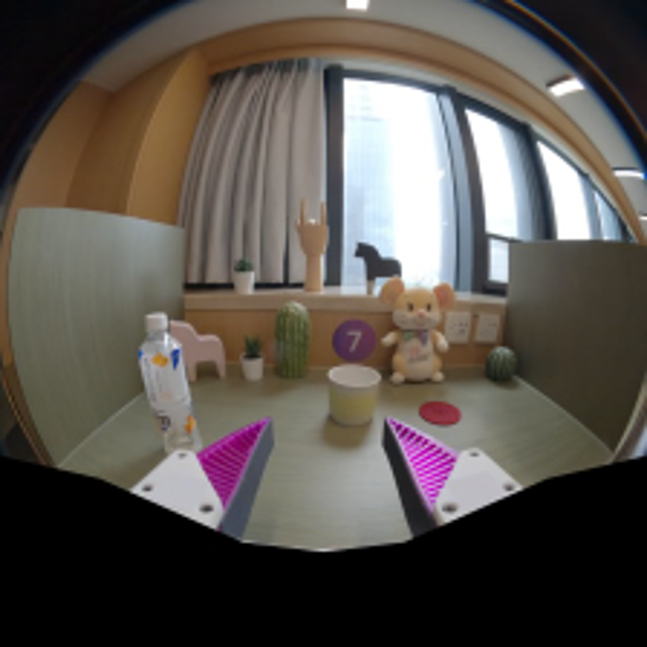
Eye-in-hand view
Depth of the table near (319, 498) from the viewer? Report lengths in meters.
0.258 meters

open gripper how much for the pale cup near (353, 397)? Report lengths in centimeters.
7.8 centimeters

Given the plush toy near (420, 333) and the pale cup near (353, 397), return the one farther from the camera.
The plush toy

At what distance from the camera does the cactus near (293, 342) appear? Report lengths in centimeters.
58.7 centimeters

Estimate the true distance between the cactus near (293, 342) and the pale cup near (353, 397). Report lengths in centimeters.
23.4 centimeters

